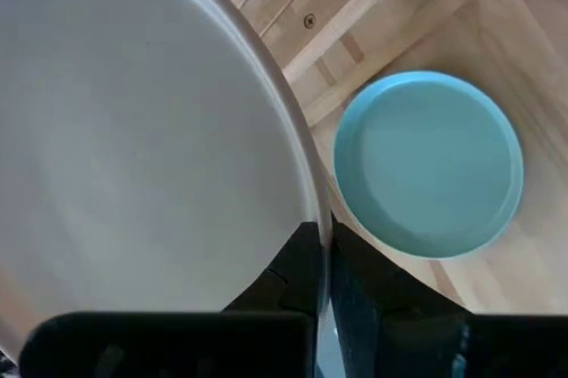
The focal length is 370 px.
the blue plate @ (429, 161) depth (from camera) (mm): 367
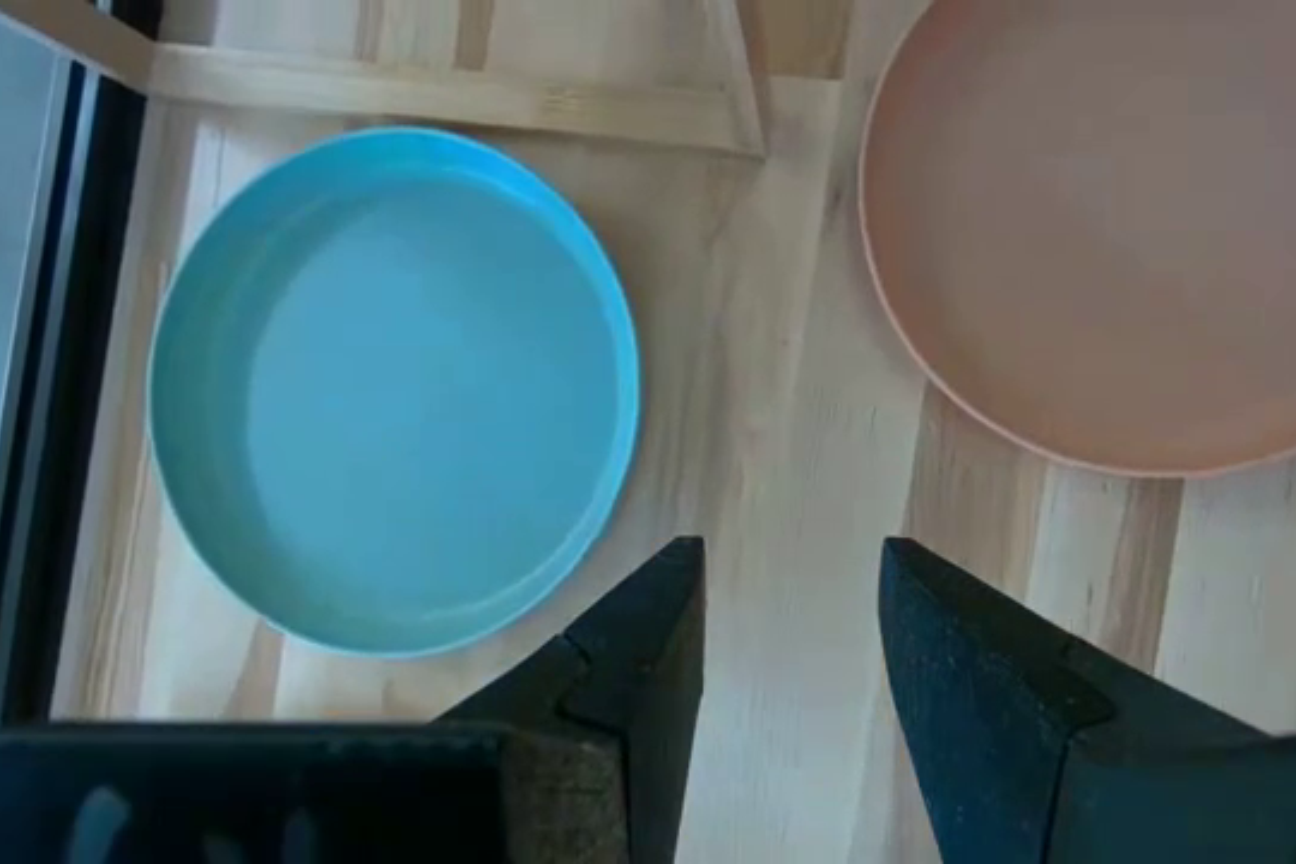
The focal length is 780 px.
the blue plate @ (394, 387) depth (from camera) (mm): 292
